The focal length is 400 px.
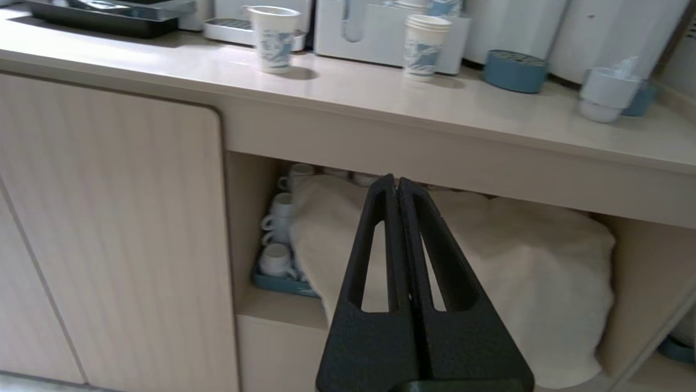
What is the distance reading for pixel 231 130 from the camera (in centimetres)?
63.2

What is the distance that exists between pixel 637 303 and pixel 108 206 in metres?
1.024

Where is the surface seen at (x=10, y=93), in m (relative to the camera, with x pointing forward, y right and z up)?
(0.637, -0.513, 0.155)

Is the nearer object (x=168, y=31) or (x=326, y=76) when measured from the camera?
(x=326, y=76)

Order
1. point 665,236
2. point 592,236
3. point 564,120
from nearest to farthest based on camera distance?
point 564,120, point 665,236, point 592,236

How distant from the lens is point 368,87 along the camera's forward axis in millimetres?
663

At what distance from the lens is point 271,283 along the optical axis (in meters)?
0.914

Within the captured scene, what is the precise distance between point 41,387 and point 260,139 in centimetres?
101.6

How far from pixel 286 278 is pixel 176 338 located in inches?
10.87

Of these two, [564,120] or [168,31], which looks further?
[168,31]

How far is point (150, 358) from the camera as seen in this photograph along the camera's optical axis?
0.962 m

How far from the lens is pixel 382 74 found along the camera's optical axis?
0.731 m

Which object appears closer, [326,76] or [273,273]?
[326,76]

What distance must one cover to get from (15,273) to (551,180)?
1050mm

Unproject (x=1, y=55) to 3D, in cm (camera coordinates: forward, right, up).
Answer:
(61.1, -50.2, 20.3)

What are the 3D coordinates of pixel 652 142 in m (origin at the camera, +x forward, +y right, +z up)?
(0.611, 0.470, 0.082)

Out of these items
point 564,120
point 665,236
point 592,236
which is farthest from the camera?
point 592,236

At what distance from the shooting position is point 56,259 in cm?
82.4

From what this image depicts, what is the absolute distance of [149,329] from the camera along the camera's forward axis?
0.902 m

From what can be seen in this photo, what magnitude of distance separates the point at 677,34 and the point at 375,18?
69.3cm

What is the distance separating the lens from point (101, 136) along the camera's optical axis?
655mm

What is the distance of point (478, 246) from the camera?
2.716ft

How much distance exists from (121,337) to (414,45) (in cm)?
89.1
